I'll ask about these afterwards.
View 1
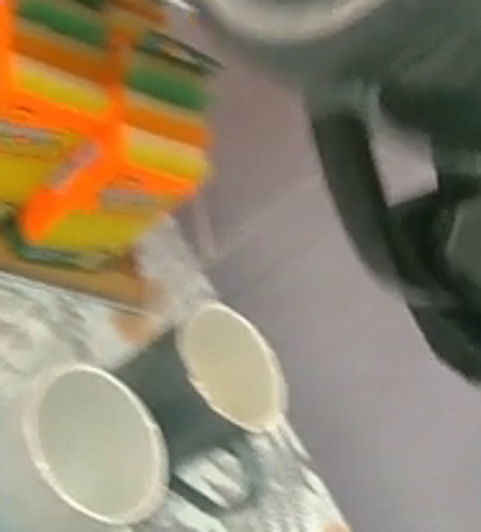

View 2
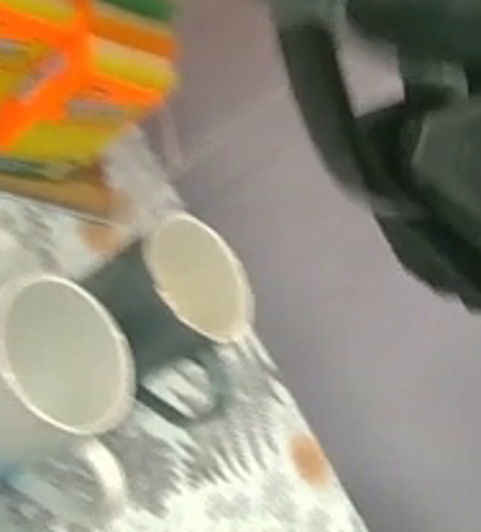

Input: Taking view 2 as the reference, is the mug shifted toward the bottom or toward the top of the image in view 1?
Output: toward the bottom
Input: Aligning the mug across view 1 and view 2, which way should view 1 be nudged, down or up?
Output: up
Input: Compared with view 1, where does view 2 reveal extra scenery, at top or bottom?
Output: bottom
